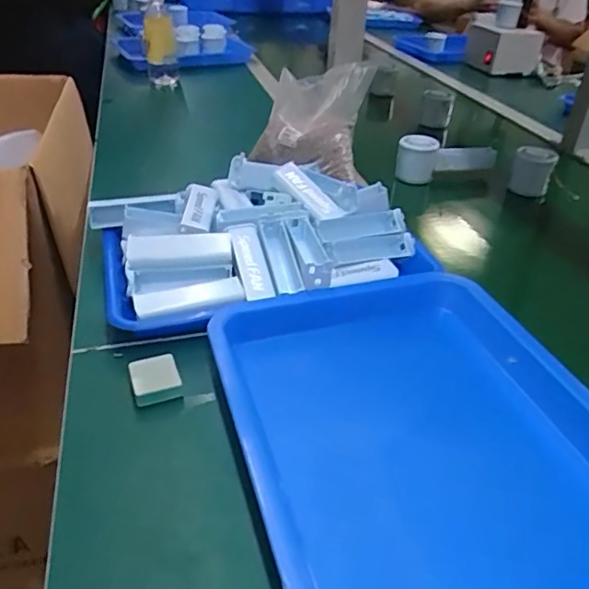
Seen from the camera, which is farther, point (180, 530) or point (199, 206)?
point (199, 206)

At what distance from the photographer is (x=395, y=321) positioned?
0.531 m

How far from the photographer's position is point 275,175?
646mm

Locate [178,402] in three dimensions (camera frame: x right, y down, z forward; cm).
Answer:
(-9.4, 8.7, 44.9)

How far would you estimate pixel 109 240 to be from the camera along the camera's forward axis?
61.1 centimetres

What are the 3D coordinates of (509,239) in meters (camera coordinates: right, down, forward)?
(0.346, -0.088, 0.897)

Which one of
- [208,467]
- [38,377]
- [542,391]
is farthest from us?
[38,377]

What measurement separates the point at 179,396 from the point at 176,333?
68mm

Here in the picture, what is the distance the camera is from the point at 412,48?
1.651 m

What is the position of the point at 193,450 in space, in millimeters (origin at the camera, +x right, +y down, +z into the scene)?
(-73, 113, 405)

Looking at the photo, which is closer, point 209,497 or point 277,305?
point 209,497

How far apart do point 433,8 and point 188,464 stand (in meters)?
2.236

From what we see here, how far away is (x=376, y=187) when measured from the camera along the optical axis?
66.5 cm

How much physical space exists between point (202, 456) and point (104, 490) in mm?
70

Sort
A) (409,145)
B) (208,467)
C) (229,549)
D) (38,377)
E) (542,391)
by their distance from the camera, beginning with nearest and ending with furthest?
(229,549)
(208,467)
(542,391)
(38,377)
(409,145)

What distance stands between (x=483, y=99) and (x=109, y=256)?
108.0 cm

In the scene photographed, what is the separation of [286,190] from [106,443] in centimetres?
33.9

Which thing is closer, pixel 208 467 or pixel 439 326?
pixel 208 467

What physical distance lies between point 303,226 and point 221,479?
0.292 meters

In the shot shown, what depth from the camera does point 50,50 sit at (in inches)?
57.15

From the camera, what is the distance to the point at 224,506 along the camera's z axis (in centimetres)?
37.0

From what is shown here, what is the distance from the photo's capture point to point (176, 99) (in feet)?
4.324

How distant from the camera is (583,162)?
97.9 centimetres
